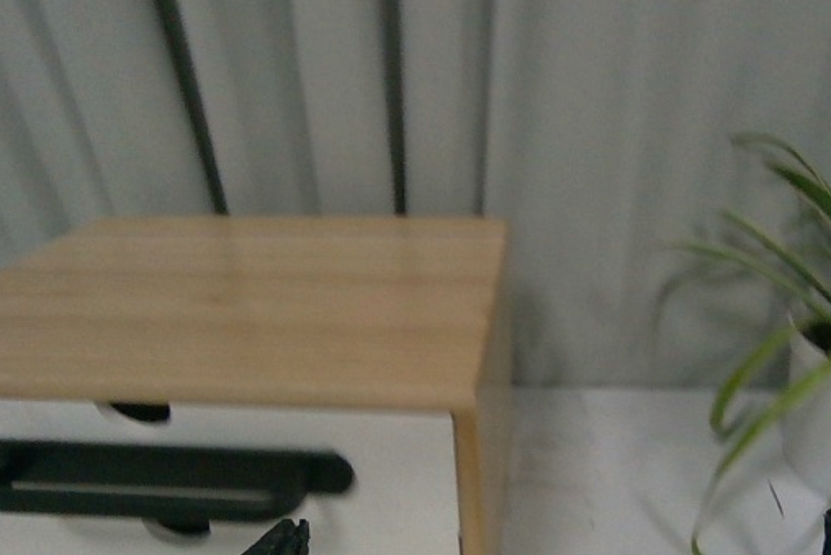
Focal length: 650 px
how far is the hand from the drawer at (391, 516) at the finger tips Roughly 10.0 inches.
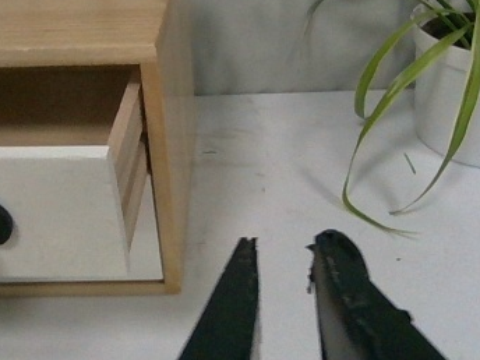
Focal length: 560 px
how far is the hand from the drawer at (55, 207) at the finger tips Roughly 7.5 inches.
